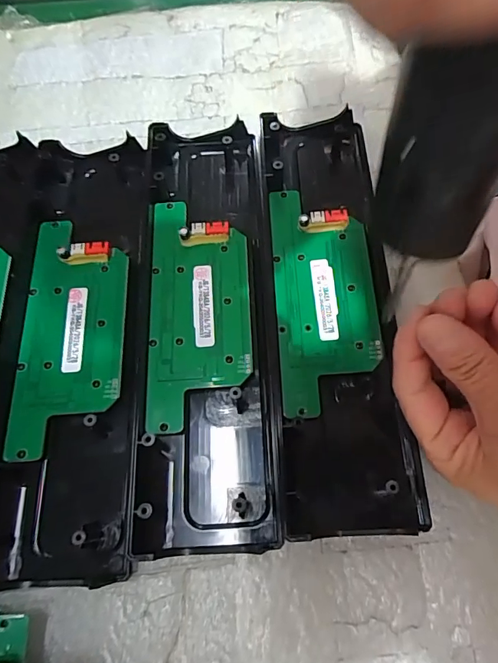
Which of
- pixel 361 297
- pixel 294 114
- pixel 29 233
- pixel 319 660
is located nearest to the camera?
pixel 319 660

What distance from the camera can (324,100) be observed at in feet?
0.988

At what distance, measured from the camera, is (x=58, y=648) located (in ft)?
0.627

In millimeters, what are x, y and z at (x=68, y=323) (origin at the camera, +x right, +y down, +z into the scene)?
(-98, -4, 238)

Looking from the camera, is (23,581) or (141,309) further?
(141,309)

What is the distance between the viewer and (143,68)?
324 mm

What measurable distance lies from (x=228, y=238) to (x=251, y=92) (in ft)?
0.434

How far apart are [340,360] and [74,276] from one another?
15.6 centimetres

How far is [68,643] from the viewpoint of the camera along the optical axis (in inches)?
7.54

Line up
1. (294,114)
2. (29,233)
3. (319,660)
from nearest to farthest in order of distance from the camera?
(319,660)
(29,233)
(294,114)

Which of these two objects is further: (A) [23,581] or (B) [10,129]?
(B) [10,129]

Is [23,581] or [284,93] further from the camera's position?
[284,93]

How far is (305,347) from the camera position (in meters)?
0.226

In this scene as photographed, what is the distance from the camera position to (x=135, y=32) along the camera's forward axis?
337mm

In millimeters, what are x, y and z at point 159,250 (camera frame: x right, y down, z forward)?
(-52, -47, 252)

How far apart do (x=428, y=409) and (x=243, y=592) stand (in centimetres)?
11.7

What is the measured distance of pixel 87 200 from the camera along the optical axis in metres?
0.276

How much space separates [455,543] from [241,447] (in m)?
0.110

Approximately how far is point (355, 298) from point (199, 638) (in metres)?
0.179

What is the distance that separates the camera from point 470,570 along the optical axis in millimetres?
192

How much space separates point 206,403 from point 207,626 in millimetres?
100

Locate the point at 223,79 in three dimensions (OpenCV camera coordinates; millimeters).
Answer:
(-18, -185, 318)

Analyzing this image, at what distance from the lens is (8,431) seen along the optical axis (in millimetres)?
217
